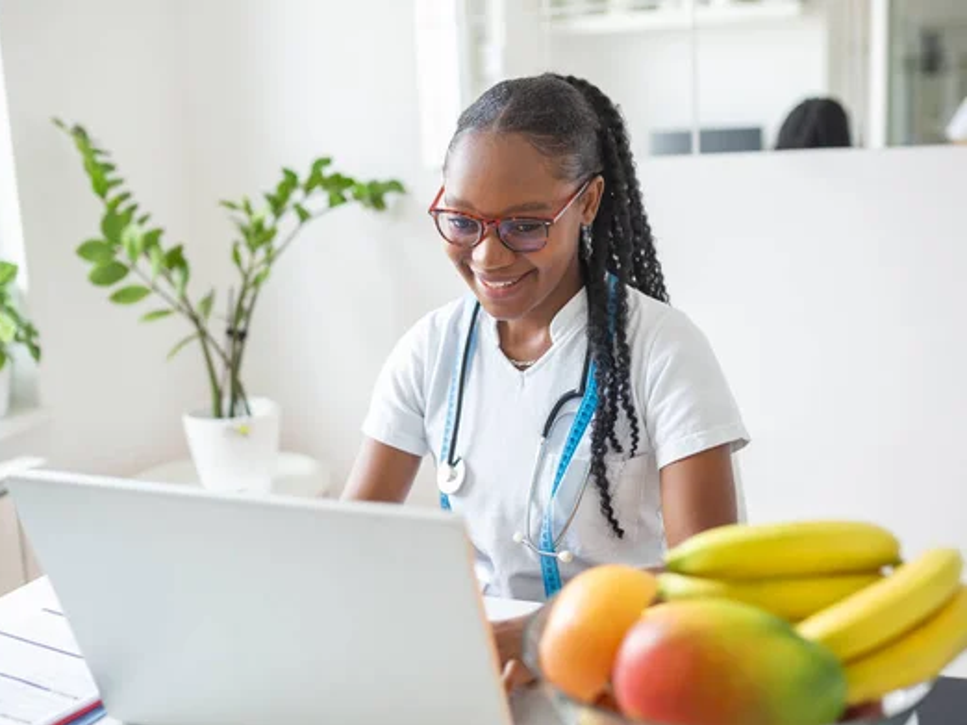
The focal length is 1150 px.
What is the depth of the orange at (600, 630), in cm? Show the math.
Opposite edges: (628, 565), (561, 692)
True size ≈ 8.9 cm
Apparent size = √((628 − 561)² + (692 − 565)²) = 144 px
Depth = focal length × true size ÷ apparent size = 1150 × 8.9 ÷ 144 = 71.1 cm
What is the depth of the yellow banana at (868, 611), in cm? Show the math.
Opposite edges: (804, 638), (958, 552)
True size ≈ 10.8 cm
Apparent size = √((958 − 804)² + (638 − 552)²) = 176 px
Depth = focal length × true size ÷ apparent size = 1150 × 10.8 ÷ 176 = 70.6 cm
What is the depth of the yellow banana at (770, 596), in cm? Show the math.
Opposite edges: (658, 580), (878, 580)
True size ≈ 14.3 cm
Apparent size = 878 − 658 = 220 px
Depth = focal length × true size ÷ apparent size = 1150 × 14.3 ÷ 220 = 74.8 cm
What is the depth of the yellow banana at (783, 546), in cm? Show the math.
Opposite edges: (666, 556), (899, 543)
True size ≈ 15.5 cm
Apparent size = √((899 − 666)² + (556 − 543)²) = 233 px
Depth = focal length × true size ÷ apparent size = 1150 × 15.5 ÷ 233 = 76.5 cm
